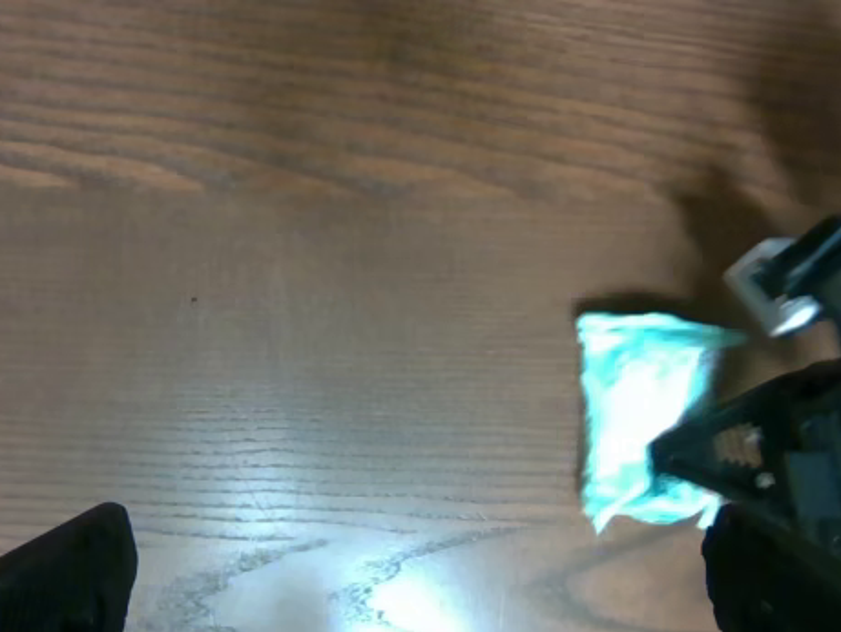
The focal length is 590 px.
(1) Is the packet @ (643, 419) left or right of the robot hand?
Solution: right
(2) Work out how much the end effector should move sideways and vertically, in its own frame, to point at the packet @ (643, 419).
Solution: right by 12.8 centimetres / down by 11.9 centimetres
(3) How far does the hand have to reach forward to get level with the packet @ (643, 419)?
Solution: approx. 20.5 centimetres
